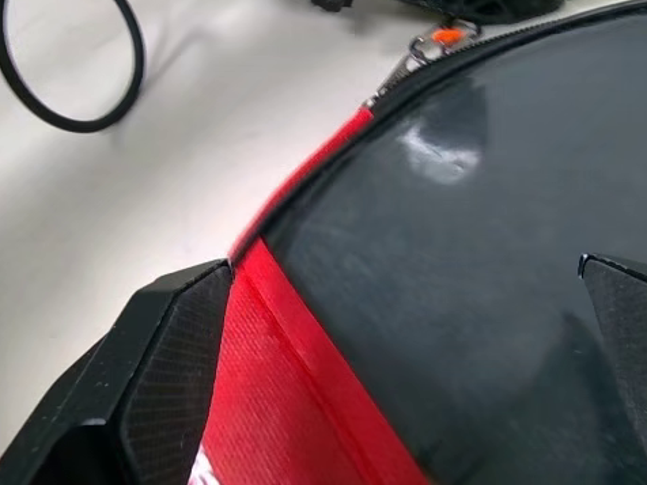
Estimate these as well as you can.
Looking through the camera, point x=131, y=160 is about 22 cm away.
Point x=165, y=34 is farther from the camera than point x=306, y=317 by 12 cm.
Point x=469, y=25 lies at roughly 21 cm from the camera.
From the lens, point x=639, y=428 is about 8 cm away.
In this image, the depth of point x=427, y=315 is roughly 13 cm.
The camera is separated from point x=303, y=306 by 14 cm.
